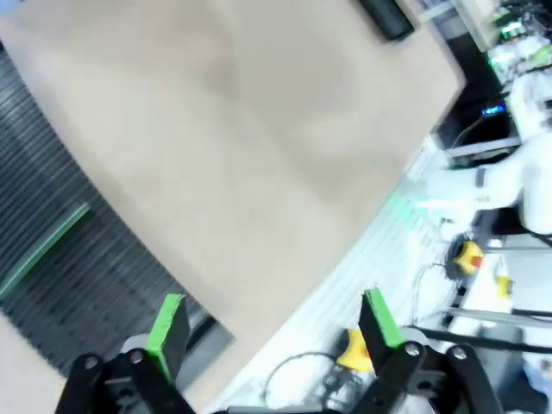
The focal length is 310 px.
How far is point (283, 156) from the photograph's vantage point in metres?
0.425

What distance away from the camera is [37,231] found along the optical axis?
0.836 feet

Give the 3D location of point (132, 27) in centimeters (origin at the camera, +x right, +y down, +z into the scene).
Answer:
(-18.7, -24.1, 32.8)

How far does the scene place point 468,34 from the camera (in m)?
1.660

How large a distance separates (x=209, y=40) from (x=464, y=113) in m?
2.293

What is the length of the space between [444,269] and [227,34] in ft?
2.852

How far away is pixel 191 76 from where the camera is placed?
14.39 inches

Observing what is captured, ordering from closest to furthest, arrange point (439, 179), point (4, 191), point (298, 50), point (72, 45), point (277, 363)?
point (4, 191) < point (72, 45) < point (298, 50) < point (277, 363) < point (439, 179)

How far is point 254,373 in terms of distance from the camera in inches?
21.40

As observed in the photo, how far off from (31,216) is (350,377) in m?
0.672

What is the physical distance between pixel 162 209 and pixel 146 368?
10.90 inches

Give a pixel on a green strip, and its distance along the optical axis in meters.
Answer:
[43, 248], 0.257 meters

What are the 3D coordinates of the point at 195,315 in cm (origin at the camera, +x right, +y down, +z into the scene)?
(-8.9, 11.5, 32.8)

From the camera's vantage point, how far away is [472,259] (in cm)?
84.5

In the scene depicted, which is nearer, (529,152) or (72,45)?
(72,45)

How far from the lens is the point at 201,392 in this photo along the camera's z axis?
0.346 metres

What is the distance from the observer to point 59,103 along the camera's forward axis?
0.286 meters

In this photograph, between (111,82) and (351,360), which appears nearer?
(111,82)
